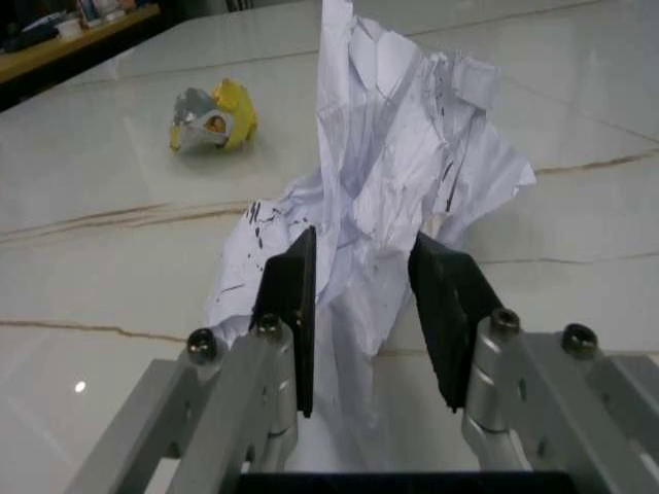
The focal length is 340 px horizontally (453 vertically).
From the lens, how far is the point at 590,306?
0.14 m

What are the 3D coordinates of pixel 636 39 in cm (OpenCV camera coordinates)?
(28.0, -13.7, 30.3)

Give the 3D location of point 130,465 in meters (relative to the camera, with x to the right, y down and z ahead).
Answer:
(-0.038, 0.032, 0.063)

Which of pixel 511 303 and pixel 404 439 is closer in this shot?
pixel 404 439

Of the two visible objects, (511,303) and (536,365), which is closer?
(536,365)

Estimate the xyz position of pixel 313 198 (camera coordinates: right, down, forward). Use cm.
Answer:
(-0.8, -1.9, 18.8)

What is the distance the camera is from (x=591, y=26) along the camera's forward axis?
1.127ft

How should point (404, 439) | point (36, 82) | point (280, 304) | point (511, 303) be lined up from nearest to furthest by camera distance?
point (280, 304) → point (404, 439) → point (511, 303) → point (36, 82)

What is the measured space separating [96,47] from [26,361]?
155.7cm

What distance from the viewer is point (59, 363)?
179mm

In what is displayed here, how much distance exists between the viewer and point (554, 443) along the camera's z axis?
64mm

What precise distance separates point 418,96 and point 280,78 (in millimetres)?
305

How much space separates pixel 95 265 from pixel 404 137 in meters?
0.22

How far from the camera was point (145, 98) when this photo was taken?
19.28 inches

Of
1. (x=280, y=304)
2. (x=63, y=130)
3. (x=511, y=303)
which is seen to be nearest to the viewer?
(x=280, y=304)

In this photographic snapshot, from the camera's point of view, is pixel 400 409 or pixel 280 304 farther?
pixel 400 409

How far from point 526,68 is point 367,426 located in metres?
0.30

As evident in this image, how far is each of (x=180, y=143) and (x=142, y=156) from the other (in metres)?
0.07

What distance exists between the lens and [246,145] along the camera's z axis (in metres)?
0.31

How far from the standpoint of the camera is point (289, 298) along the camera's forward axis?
0.10 m

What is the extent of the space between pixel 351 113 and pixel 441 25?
35.6cm

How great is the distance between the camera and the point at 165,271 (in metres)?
0.21

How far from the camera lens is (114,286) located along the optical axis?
0.21 m
